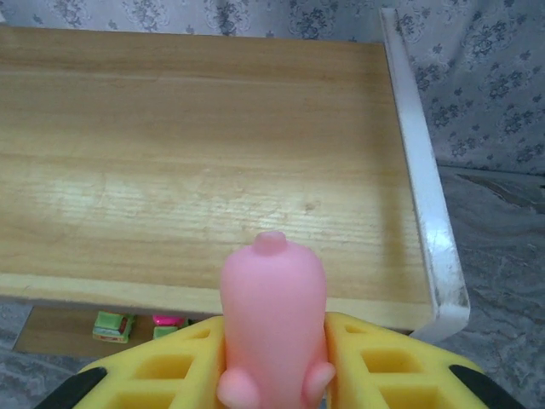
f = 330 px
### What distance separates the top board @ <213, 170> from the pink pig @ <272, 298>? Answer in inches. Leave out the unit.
4.4

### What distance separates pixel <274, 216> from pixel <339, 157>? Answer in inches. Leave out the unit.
2.0

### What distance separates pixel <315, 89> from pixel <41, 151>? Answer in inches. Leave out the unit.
6.3

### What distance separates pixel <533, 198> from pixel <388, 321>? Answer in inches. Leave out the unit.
23.7

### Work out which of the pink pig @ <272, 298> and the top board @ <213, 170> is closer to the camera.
pink pig

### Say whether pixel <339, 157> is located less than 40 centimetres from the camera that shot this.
Yes

